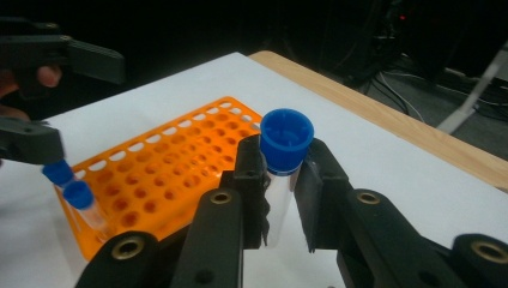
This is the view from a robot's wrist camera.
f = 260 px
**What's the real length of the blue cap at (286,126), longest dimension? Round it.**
Roughly 2 centimeters

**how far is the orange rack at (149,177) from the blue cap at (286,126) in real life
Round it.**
Roughly 24 centimeters

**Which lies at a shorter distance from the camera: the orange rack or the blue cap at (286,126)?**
The blue cap

